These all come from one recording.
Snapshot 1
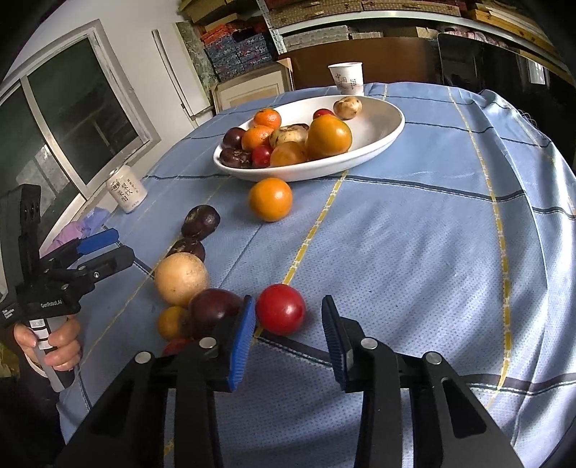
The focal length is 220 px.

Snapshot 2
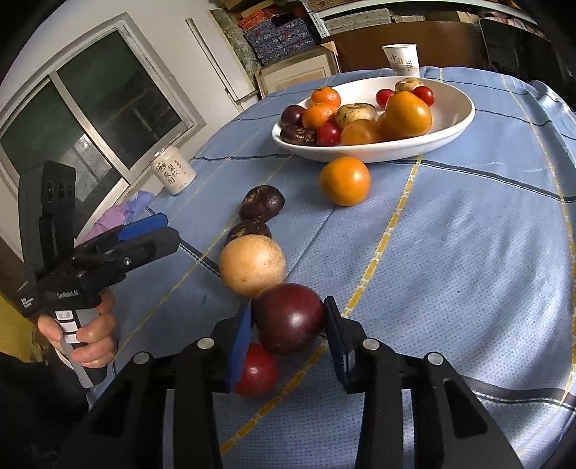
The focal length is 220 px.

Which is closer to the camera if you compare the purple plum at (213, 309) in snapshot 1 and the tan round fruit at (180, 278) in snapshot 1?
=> The purple plum
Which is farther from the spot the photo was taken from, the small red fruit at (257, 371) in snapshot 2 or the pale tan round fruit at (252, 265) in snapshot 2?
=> The pale tan round fruit
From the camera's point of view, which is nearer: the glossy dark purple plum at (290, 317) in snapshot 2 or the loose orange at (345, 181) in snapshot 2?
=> The glossy dark purple plum
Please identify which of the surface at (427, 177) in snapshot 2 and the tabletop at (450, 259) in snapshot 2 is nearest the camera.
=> The tabletop at (450, 259) in snapshot 2
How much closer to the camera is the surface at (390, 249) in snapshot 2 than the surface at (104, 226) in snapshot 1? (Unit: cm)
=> 23.4 cm
